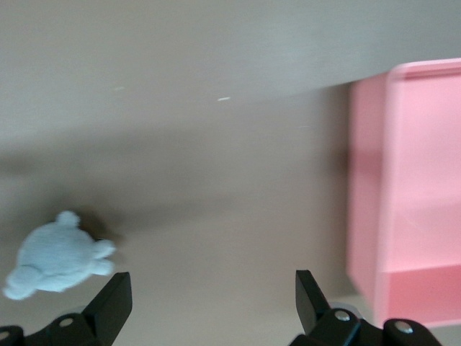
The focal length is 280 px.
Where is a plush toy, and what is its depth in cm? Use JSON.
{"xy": [58, 256], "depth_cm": 33.6}
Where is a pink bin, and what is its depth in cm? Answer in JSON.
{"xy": [404, 246], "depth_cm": 43.3}
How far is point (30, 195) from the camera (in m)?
0.372
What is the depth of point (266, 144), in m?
0.376
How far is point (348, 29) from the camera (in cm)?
34.5
